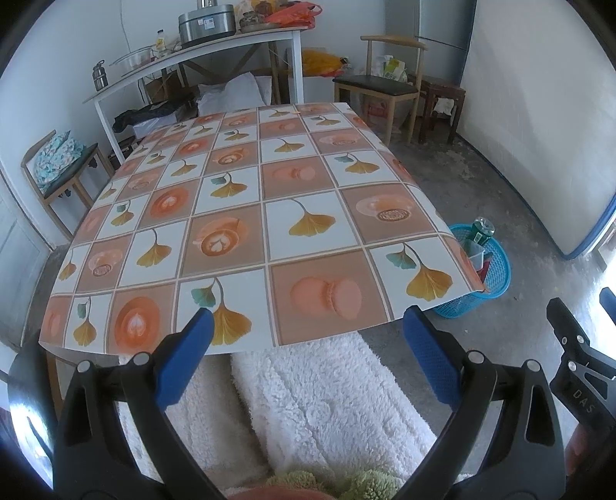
Find the depth of the spot at pixel (250, 347). In inches, please. Number only. Answer: 7.8
Please determine whether the spot at pixel (457, 150) is closer to the camera than the spot at pixel (358, 231). Return a boolean. Answer: False
The spot at pixel (223, 79) and the spot at pixel (210, 227): which of them is farther from the lens? Answer: spot at pixel (223, 79)
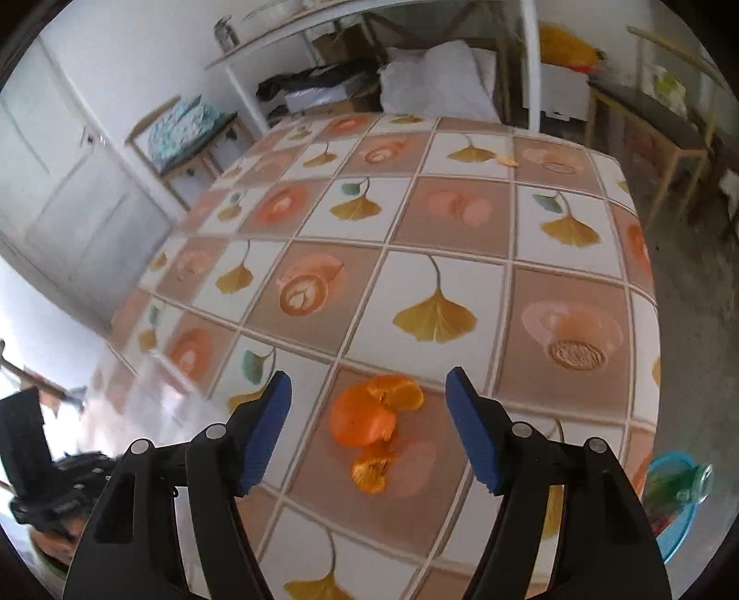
Find the depth of the spot at pixel (235, 116). In inches, please. Number only. Answer: 42.1
Please determine whether the spot at pixel (230, 150) is closer to the camera than the spot at pixel (395, 362). Return a boolean. Answer: False
The spot at pixel (188, 234) and the spot at pixel (475, 352): which of them is farther from the lens? Answer: spot at pixel (188, 234)
